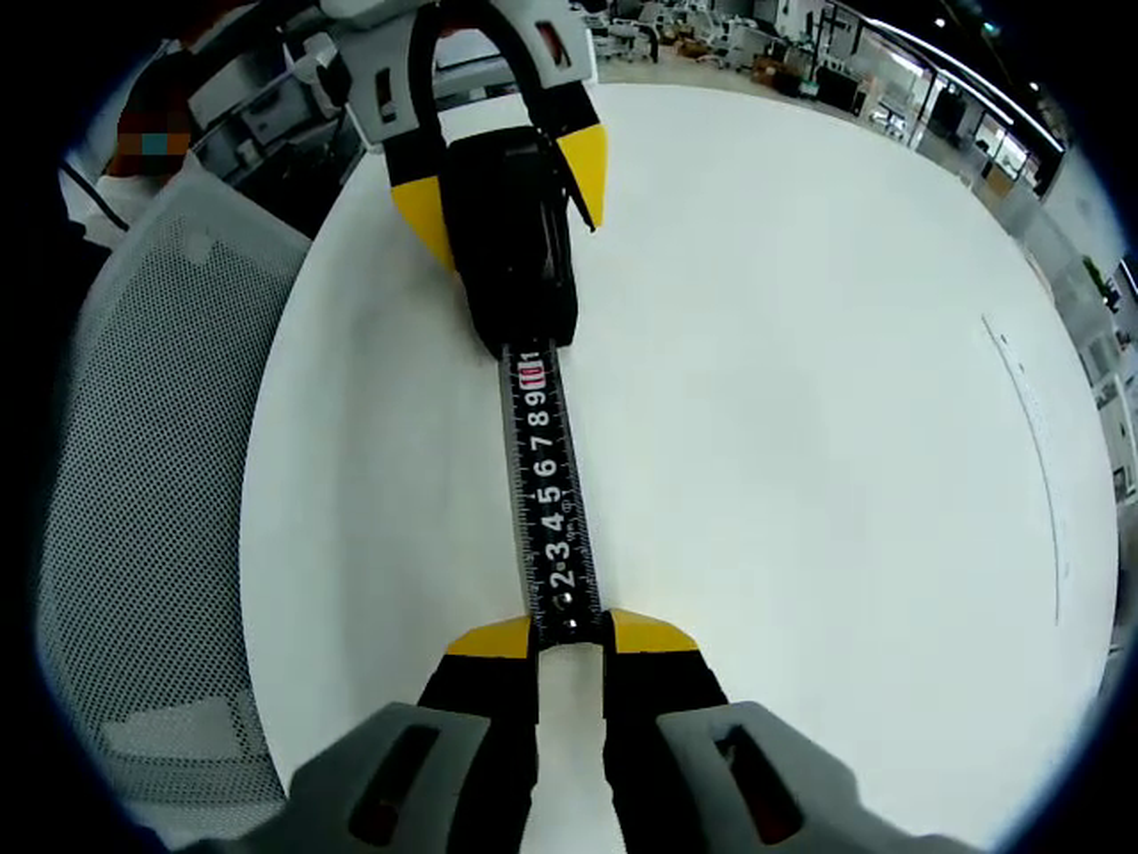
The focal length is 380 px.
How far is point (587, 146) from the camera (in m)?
0.118
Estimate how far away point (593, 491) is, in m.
0.142
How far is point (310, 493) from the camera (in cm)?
14.9
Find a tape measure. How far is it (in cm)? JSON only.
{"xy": [555, 550], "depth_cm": 12.3}
